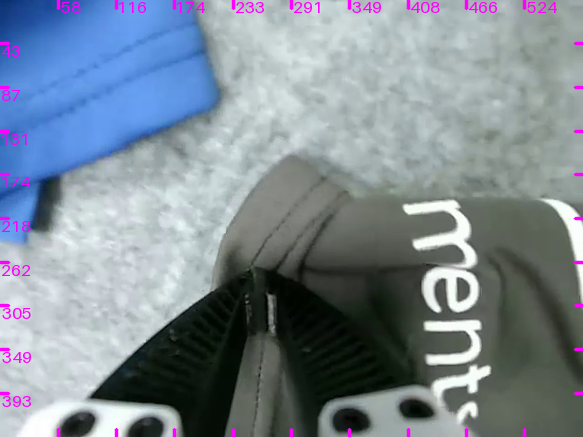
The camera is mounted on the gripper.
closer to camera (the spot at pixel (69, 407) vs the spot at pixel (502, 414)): the spot at pixel (69, 407)
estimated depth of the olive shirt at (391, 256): 5 inches
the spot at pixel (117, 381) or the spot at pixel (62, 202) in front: the spot at pixel (117, 381)
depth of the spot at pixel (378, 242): 5 inches
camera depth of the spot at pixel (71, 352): 6 inches
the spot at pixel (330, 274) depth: 5 inches
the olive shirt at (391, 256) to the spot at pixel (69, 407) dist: 4 inches
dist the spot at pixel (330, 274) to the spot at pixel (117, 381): 3 inches
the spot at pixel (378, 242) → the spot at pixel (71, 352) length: 4 inches
